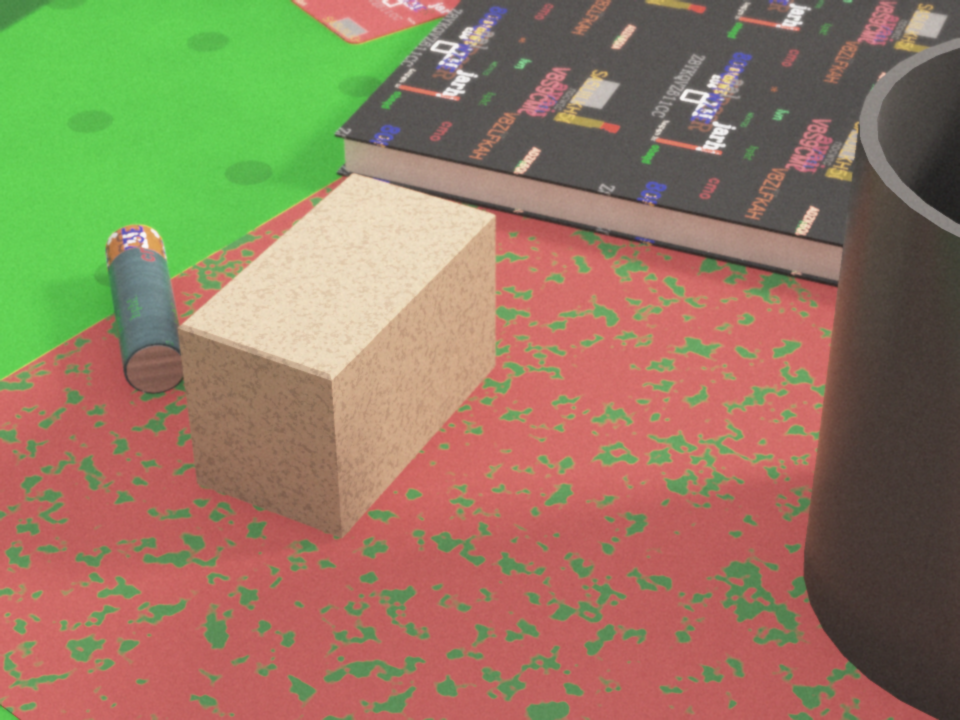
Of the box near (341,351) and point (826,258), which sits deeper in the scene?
point (826,258)
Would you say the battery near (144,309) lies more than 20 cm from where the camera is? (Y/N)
Y
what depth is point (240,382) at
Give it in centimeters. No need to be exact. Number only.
39
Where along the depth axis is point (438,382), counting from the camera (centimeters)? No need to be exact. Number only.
42
